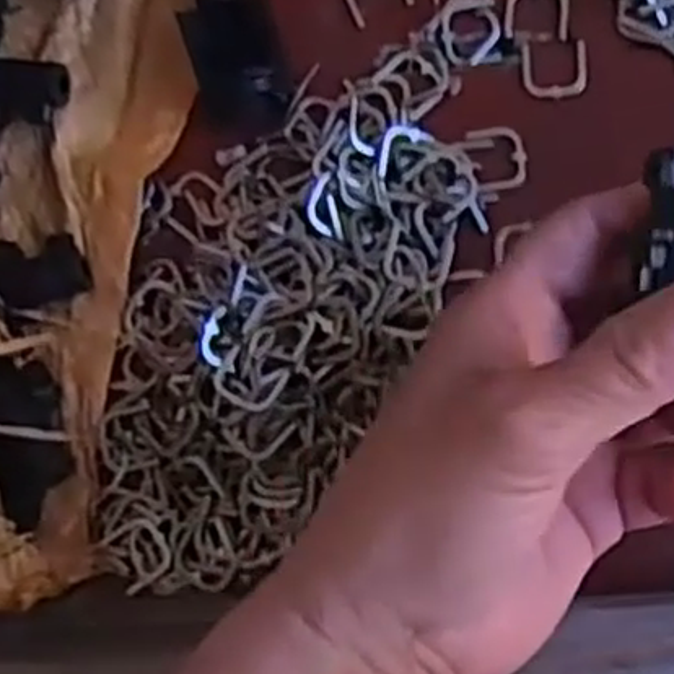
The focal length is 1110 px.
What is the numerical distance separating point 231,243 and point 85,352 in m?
0.053

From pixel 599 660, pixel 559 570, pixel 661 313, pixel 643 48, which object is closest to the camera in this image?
pixel 661 313

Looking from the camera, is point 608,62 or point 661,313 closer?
point 661,313

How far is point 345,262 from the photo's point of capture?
0.319 metres

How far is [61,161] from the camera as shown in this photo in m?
0.341

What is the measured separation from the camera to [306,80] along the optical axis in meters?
0.337

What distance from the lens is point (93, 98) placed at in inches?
13.73

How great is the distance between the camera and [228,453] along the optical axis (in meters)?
0.317

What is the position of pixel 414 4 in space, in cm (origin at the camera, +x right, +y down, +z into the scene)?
(2.4, -9.9, 33.5)

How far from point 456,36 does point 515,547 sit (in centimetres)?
17.7

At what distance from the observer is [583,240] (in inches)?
9.68

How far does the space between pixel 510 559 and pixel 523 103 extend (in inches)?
6.22

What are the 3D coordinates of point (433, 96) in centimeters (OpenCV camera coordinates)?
(2.9, -7.1, 33.0)

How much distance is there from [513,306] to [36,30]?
197 millimetres

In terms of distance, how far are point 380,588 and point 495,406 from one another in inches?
1.64

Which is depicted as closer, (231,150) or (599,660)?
(599,660)

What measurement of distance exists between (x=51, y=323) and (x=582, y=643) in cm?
17.7

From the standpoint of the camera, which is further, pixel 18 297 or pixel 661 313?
pixel 18 297

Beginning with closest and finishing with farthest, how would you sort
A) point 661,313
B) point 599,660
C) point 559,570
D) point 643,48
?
point 661,313 → point 559,570 → point 599,660 → point 643,48

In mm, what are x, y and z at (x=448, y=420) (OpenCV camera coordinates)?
(22, 17, 217)

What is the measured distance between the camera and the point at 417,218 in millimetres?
320

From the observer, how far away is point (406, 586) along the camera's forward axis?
0.696 feet

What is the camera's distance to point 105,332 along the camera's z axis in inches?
13.11
